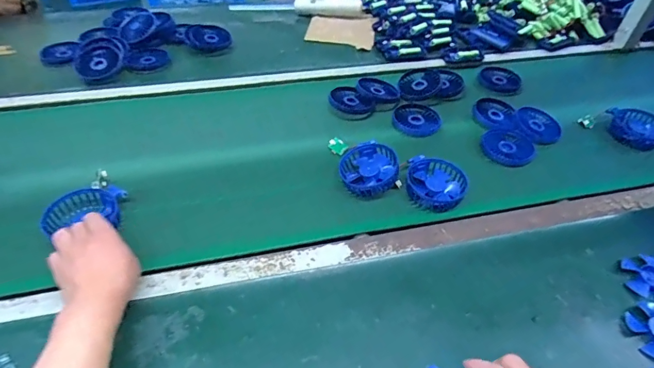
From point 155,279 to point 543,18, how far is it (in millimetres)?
1017

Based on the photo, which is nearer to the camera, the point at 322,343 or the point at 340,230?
the point at 322,343

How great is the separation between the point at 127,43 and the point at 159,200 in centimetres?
38.1

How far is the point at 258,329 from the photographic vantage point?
18.15 inches

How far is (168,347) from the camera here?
440mm

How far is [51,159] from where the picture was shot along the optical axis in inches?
25.69

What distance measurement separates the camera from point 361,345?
1.508 ft

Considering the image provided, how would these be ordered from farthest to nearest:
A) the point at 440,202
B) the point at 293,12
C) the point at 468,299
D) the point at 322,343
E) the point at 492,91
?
1. the point at 293,12
2. the point at 492,91
3. the point at 440,202
4. the point at 468,299
5. the point at 322,343

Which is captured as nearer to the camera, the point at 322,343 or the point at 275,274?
the point at 322,343

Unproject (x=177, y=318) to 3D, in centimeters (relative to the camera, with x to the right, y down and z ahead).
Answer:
(-16.7, 15.1, 46.2)

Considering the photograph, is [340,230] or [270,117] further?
[270,117]

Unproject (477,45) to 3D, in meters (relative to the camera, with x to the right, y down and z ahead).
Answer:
(0.339, -0.313, 0.934)

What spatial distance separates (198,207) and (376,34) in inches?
23.12

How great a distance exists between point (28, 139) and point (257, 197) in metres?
0.360

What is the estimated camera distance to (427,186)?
0.619 meters

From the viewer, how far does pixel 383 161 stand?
2.043 ft

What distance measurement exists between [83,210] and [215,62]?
1.407ft

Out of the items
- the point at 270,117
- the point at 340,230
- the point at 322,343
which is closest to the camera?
the point at 322,343

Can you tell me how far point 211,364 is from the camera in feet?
1.408

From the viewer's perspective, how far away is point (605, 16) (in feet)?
3.277

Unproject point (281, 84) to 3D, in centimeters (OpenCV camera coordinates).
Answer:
(-8.8, -19.2, 79.6)

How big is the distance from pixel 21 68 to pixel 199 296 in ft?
2.660

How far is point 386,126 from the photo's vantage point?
29.60 inches
